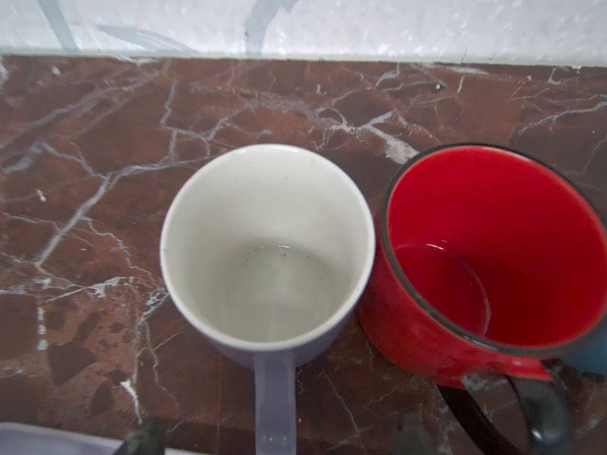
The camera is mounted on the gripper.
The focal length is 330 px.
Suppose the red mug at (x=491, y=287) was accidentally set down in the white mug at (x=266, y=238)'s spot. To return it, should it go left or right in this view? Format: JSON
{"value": "right"}
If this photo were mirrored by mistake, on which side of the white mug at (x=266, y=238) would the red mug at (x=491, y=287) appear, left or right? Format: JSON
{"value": "left"}
